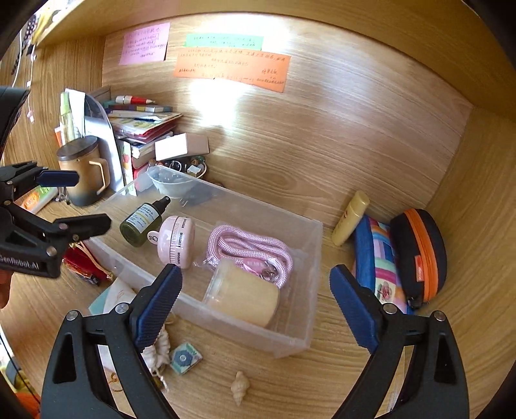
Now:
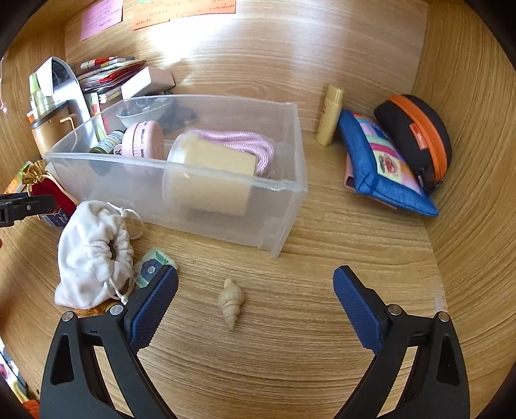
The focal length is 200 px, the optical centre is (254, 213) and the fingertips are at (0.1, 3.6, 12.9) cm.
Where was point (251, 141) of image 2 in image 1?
[273, 248]
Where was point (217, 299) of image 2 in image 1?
[230, 384]
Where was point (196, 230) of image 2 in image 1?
[219, 332]
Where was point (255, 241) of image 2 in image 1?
[263, 348]
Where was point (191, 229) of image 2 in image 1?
[215, 330]
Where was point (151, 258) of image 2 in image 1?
[183, 349]
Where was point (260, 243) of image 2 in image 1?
[266, 349]
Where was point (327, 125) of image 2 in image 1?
[345, 231]
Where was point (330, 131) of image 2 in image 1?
[345, 236]
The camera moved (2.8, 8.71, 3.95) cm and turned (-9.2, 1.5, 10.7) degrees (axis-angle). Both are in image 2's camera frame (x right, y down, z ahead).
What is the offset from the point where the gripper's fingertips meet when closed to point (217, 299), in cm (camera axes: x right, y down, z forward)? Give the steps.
Match in image 1: (230, 384)
Lens distortion: too large to triangulate
Estimated depth ≈ 13.6 cm
Right of the camera ≈ -2.7 cm
Down from the camera ≈ 6.3 cm
From the fingertips = (right, down, depth) - fingertips = (-2.7, 6.3, 13.6) - (0.1, 3.6, 12.9) = (-2.8, 2.7, 0.7) cm
Between the fingers? no
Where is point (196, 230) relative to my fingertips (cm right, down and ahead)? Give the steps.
Match in image 1: (219, 332)
Lens distortion: too large to triangulate
Estimated depth ≈ 16.1 cm
Right of the camera ≈ -4.9 cm
Down from the camera ≈ 1.4 cm
From the fingertips = (right, down, depth) - fingertips = (-4.9, 1.4, 16.1) - (0.1, 3.6, 12.9) = (-5.0, -2.2, 3.2) cm
Between the fingers? no
